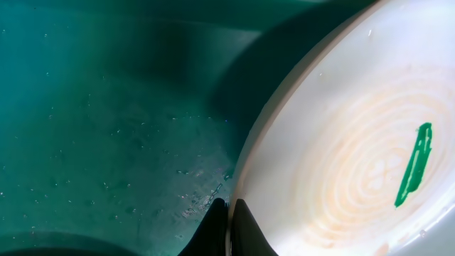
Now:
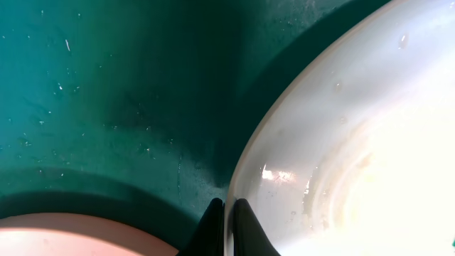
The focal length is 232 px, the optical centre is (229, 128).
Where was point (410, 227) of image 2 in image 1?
out of view
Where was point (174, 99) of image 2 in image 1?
[134, 186]
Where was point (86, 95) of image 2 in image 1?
[74, 185]
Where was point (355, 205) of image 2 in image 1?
hidden
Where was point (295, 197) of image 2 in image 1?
hidden
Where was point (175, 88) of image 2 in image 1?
[135, 180]
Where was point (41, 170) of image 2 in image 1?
[34, 233]
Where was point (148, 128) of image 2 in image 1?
[116, 203]
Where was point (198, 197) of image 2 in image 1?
[152, 246]
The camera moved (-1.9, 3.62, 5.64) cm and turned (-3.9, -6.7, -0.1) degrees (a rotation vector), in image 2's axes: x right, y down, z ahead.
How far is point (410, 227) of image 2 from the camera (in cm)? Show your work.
Match in image 1: out of view, so can't triangulate
Depth by eye ≈ 12.0 cm
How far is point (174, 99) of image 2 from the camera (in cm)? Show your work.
Match in image 1: (134, 186)
Lens distortion: small
Corrected for the turn = (134, 186) rotated by (3.9, 6.7, 0.1) degrees = (165, 167)
Shift in y = 167 − 99 = 68 px
Pixels from centre = 167 − 128 = 39 px
Depth = (focal length × move down − pixels from centre × move ahead) / shift = (232 × 3.62 − 39 × 5.64) / 68 = (839.84 − 219.96) / 68 = 619.88 / 68 = 9.1 cm
